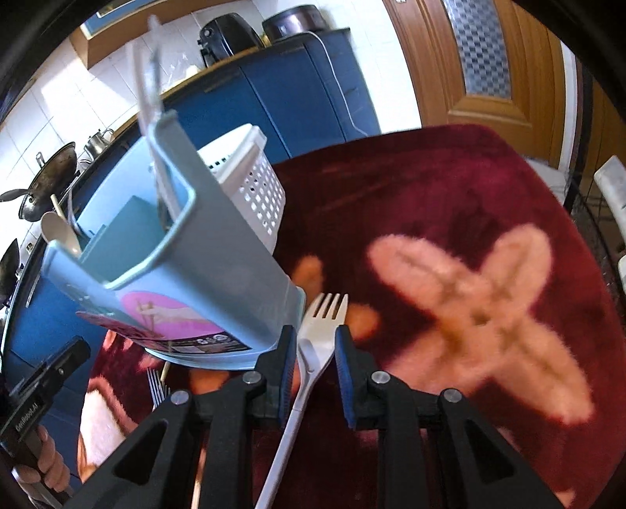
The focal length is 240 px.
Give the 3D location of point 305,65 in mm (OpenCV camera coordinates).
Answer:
(-36, -897, 759)

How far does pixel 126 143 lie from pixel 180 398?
0.720 metres

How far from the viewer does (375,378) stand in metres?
0.077

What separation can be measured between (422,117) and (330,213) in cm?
131.4

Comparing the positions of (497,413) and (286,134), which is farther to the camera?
(286,134)

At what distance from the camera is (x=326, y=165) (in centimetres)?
26.5

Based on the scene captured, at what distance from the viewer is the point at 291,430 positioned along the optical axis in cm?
10.5

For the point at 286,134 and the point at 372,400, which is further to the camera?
the point at 286,134

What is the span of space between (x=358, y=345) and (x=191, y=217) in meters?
0.108

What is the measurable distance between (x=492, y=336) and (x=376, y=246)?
0.328 feet

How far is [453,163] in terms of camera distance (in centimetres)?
18.8

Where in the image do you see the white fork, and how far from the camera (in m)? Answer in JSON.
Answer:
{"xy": [319, 333], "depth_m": 0.141}

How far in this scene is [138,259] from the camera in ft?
0.372

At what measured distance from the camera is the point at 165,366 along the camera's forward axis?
17.6 centimetres

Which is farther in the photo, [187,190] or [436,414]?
[187,190]

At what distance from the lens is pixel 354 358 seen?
92 mm

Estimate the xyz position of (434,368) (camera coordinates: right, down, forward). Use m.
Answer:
(0.062, 0.049, 0.105)

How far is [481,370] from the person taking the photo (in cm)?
9.2
